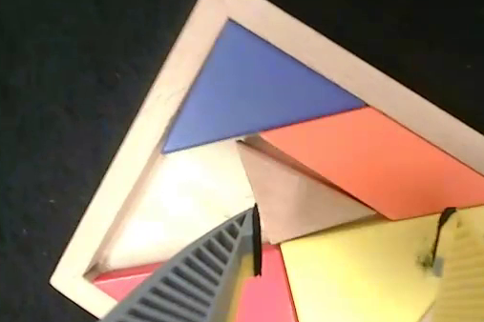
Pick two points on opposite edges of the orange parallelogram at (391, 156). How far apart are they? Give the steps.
Actual size: about 2.7 cm
Opposite edges: (364, 204), (407, 128)
Size in the image = sqrt((407 - 364)^2 + (204 - 128)^2) = 87 px
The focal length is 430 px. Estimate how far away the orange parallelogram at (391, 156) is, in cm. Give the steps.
Distance from the camera = focal length * actual size / size in the image = 430 * 2.7 / 87 = 13.3 cm
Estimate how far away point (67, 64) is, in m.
0.15
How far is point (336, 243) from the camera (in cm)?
14.2
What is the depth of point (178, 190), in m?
0.15
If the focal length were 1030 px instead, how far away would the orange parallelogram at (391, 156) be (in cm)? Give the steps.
Distance from the camera = focal length * actual size / size in the image = 1030 * 2.7 / 87 = 32.0 cm
